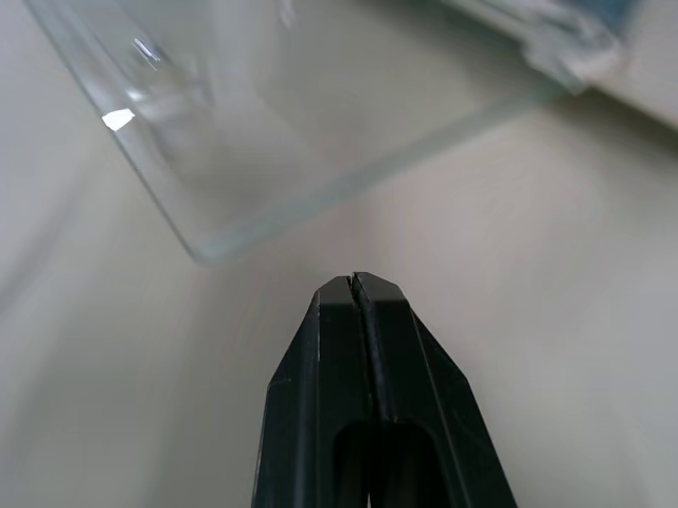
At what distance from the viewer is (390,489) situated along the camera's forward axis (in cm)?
6.1

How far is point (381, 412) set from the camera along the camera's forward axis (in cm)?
5.8

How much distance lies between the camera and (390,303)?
0.07 m

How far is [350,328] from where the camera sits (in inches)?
2.73

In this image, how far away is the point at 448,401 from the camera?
6.0 cm

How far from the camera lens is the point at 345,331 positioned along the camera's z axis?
0.225 feet

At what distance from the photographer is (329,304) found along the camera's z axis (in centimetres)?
7.5

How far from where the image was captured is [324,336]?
6.7 centimetres
